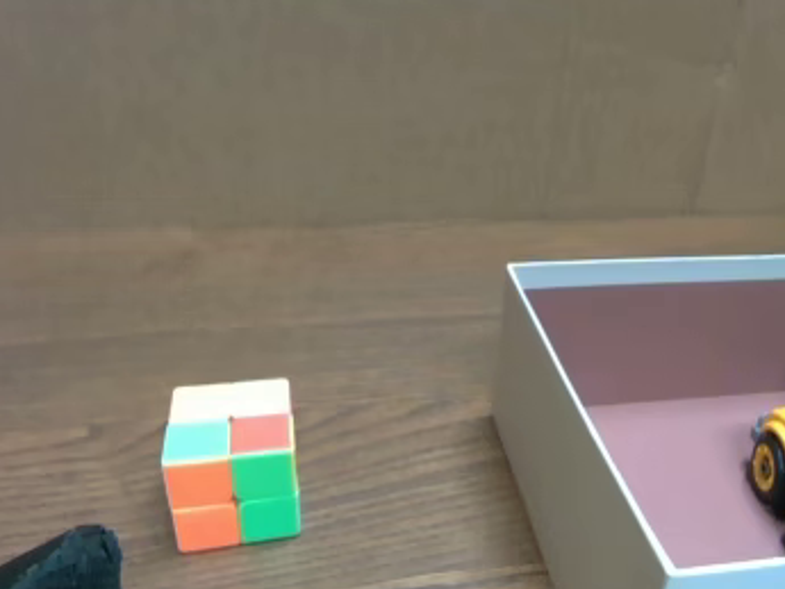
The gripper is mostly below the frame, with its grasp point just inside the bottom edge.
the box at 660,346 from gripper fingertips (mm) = 323
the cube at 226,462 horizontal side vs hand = left
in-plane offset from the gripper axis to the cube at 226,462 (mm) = 100 left / 108 down
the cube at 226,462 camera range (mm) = 284
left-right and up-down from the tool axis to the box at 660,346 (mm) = 95 right / 127 down
